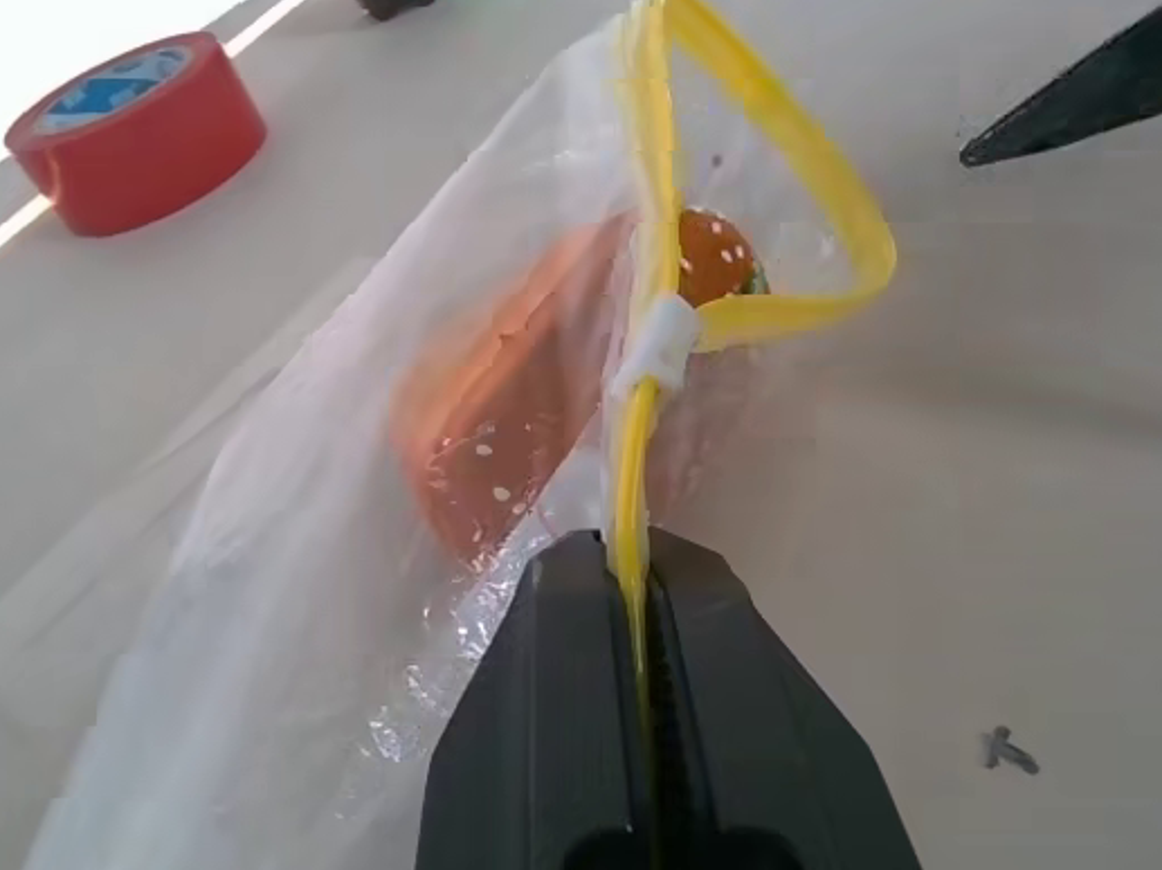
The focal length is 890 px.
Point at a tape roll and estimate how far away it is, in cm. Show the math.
Pixel: (147, 131)
Endpoints: (44, 190), (238, 81)
Span in the image = √((238 − 44)² + (190 − 81)²) = 223 px
Physical span ≈ 10.0 cm
Depth = focal length × physical span ÷ span in the image = 890 × 10.0 ÷ 223 = 39.9 cm
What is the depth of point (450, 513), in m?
0.175
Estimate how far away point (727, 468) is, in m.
0.193
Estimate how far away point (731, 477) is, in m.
0.191
